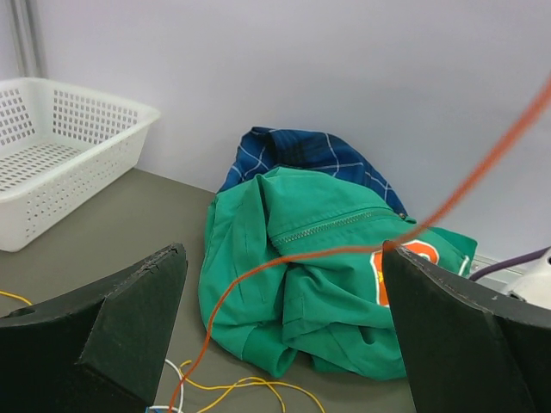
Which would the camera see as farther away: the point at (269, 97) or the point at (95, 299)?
The point at (269, 97).
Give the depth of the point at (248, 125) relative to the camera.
57 cm.
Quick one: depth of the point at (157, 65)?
56 cm.
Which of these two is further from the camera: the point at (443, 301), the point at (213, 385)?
The point at (213, 385).
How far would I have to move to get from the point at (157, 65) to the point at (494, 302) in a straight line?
61 cm.
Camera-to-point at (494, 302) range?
8 cm.
